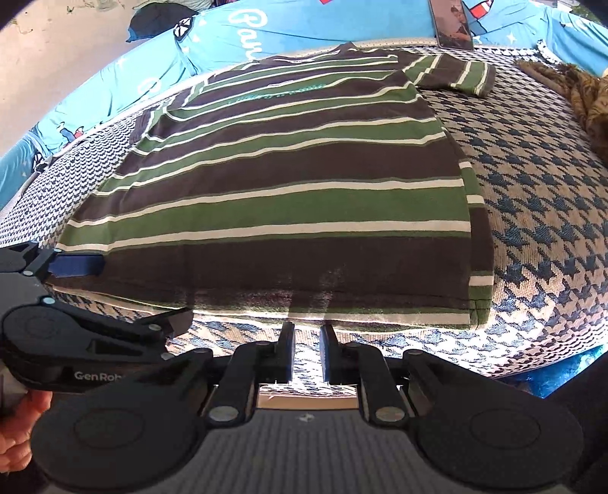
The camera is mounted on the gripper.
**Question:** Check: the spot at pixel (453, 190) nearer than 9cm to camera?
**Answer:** no

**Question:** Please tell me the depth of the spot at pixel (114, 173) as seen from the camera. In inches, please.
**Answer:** approx. 11.4in

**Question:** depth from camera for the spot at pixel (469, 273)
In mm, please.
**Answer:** approx. 137mm

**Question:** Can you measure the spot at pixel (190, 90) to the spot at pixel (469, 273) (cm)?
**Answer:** approx. 58.1cm

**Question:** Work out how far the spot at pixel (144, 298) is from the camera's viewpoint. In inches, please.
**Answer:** approx. 7.2in

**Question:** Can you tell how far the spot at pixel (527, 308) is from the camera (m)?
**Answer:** approx. 0.142m

